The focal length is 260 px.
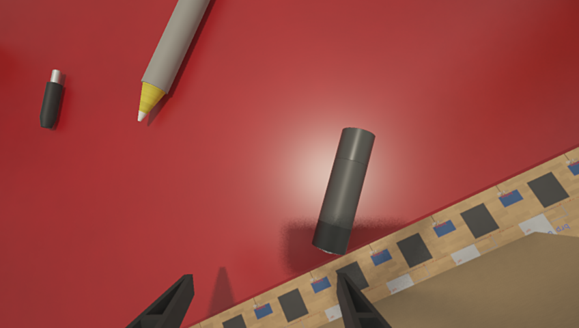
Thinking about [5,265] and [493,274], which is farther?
[493,274]

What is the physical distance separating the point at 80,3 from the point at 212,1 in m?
0.117

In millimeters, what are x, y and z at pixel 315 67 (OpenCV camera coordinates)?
(17, -61, 163)

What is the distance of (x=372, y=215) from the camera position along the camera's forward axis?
0.142 meters

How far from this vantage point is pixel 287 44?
0.169 meters

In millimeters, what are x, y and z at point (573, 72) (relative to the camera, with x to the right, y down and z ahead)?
(151, -49, 136)

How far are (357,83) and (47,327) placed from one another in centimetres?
25.4

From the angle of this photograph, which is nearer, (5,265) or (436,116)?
(436,116)

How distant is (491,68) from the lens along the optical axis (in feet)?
0.471

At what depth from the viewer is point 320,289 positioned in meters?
0.975

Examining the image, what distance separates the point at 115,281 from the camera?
6.45 inches

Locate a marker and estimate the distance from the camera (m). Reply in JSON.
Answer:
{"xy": [170, 52], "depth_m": 0.167}

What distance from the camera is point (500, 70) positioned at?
0.142 meters

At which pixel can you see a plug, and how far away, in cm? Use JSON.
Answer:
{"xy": [51, 100], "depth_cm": 18.8}

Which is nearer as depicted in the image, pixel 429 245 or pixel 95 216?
pixel 95 216

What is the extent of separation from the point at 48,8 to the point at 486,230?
1.193m

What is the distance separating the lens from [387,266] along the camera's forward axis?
3.104 feet

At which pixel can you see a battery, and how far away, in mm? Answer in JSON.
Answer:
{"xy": [343, 190], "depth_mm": 129}

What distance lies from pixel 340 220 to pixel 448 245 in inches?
39.33

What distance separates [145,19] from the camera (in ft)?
0.637
